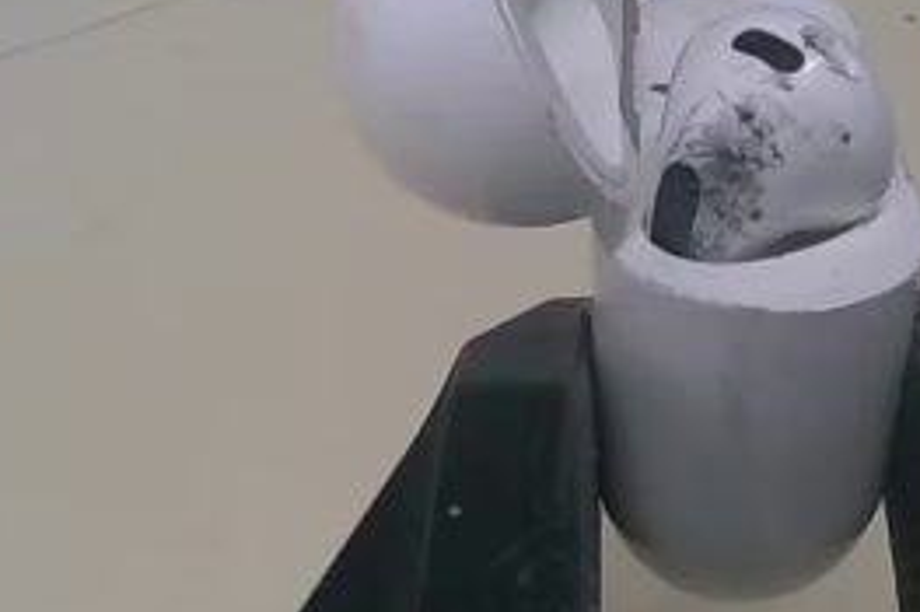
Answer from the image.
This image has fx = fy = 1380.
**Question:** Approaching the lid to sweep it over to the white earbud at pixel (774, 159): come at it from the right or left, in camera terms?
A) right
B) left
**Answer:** B) left

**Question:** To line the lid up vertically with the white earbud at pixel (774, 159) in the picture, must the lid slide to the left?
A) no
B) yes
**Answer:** A) no

